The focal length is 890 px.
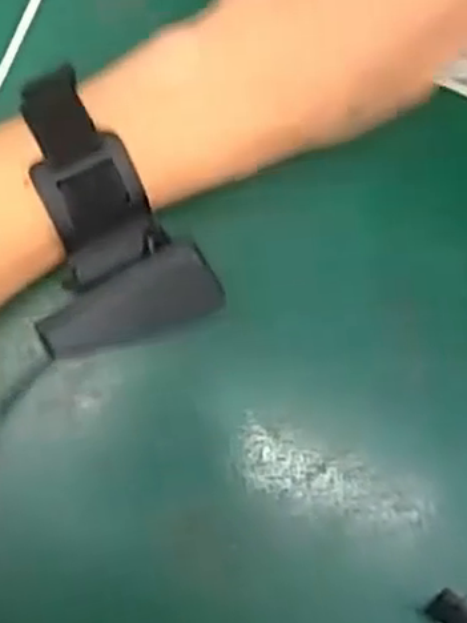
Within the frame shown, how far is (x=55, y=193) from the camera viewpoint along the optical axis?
0.310 meters

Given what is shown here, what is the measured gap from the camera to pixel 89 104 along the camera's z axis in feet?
1.045

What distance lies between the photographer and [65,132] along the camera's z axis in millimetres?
316

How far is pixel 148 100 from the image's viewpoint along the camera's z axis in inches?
12.58

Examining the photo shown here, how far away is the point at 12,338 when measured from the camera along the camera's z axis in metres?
0.360

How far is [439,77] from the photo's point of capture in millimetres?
406

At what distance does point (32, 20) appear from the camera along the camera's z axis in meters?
0.381

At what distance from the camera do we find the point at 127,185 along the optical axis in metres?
0.318

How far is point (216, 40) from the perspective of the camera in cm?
32.0
